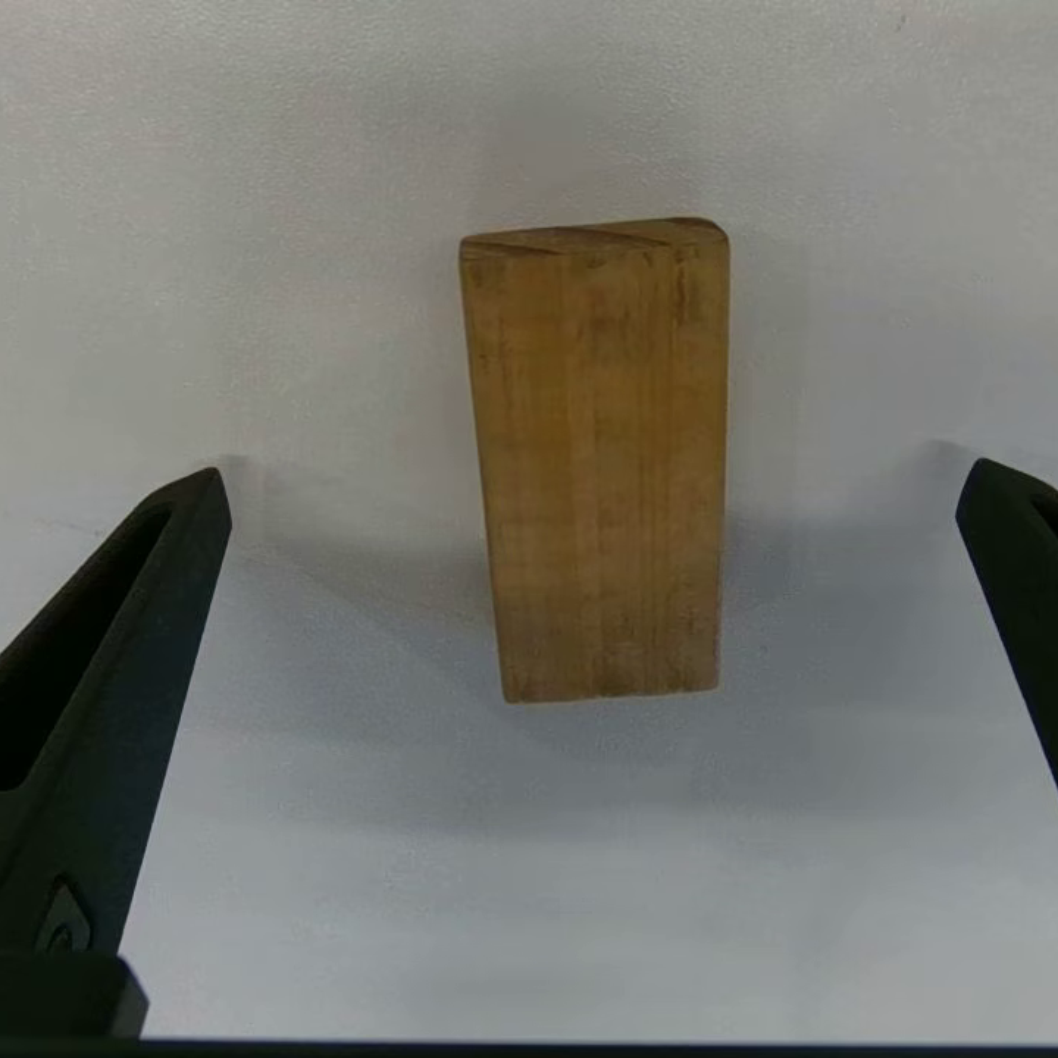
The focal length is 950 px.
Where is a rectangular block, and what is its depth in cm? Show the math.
Location: (595, 457)
Opposite edges: (480, 469), (726, 452)
Apparent size = sqrt((726 - 480)^2 + (469 - 452)^2) = 247 px
Actual size: about 3.5 cm
Depth = focal length * actual size / apparent size = 950 * 3.5 / 247 = 13.5 cm
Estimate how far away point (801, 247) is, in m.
0.15
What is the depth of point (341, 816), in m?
0.19
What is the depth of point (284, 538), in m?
0.17
